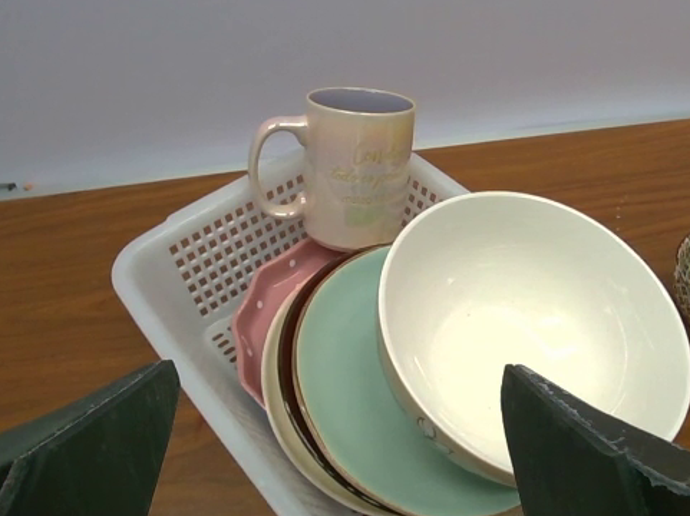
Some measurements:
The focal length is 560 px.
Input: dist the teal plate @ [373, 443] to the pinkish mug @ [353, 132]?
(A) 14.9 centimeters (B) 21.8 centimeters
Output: B
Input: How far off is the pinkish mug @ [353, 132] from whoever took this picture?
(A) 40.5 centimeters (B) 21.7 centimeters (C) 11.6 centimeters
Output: A
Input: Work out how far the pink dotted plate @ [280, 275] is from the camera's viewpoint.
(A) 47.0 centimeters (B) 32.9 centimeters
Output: A
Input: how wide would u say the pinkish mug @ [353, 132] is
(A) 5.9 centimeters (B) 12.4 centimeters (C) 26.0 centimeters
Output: B
